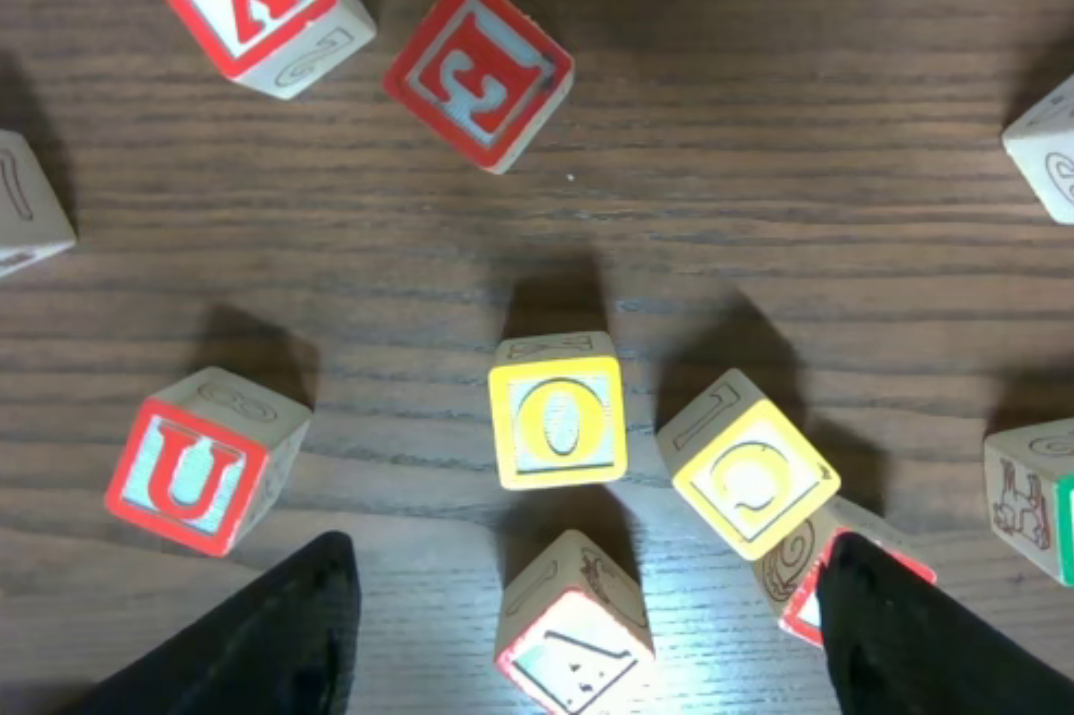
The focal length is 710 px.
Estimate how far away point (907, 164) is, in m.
0.18
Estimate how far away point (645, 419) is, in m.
0.19
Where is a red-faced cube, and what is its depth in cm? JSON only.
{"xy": [218, 432], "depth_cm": 15.7}
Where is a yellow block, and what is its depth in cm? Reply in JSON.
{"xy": [552, 378], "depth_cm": 15.8}
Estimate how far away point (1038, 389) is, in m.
0.19
